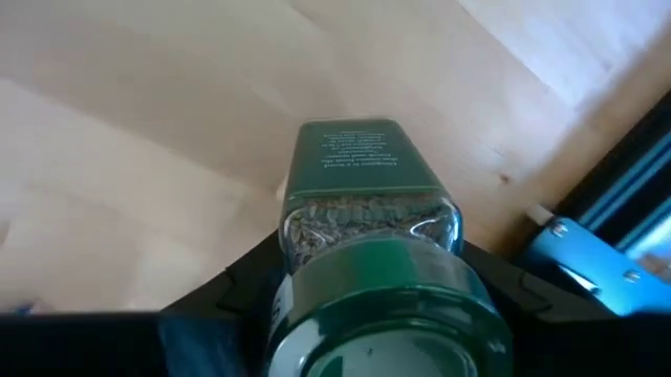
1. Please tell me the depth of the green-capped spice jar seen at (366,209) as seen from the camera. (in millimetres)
76 mm
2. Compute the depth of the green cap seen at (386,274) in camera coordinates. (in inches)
2.1 in
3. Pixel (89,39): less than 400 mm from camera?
Yes
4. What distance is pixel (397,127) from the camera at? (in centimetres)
12.5 cm
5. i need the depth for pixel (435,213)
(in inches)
3.0 in
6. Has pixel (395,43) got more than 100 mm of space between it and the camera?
Yes
